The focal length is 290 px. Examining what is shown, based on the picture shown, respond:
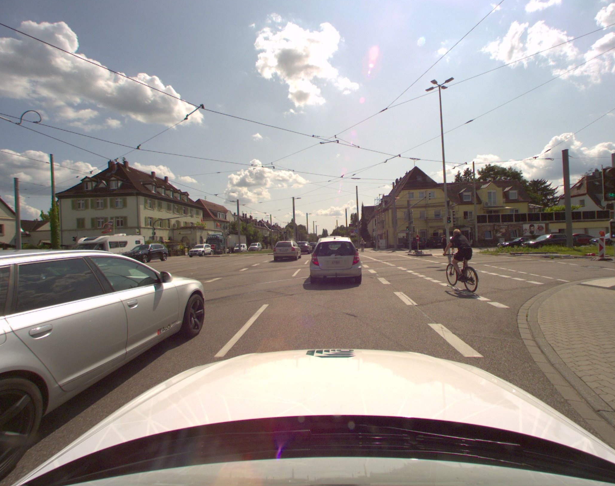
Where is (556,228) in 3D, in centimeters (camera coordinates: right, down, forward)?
(3337, -189, 3662)

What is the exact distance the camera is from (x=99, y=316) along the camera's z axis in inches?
112

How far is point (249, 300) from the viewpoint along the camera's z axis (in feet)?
24.1

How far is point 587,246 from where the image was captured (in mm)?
23619

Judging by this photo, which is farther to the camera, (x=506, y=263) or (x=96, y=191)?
(x=96, y=191)

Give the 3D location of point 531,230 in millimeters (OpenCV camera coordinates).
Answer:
(30007, -1639, 36816)

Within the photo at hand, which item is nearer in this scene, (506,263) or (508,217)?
(506,263)

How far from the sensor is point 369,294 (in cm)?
772

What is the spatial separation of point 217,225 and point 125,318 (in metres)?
67.3

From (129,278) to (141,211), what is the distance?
167 feet

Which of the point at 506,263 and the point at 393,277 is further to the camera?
the point at 506,263

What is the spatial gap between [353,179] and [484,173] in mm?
53857

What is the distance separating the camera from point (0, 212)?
45556 mm

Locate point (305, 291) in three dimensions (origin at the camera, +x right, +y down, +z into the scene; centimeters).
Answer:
(-3, 139, 850)

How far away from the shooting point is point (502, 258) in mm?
18240

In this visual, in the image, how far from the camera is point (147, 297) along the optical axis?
11.6ft

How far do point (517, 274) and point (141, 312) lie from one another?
1232 cm

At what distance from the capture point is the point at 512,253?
22.1 m

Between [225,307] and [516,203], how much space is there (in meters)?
49.1

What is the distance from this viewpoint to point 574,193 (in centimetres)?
4637

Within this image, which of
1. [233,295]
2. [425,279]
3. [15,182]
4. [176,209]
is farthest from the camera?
[176,209]

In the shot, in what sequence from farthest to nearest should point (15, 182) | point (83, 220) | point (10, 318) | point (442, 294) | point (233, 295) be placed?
point (83, 220) → point (15, 182) → point (233, 295) → point (442, 294) → point (10, 318)

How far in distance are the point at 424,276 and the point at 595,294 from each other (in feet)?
16.1
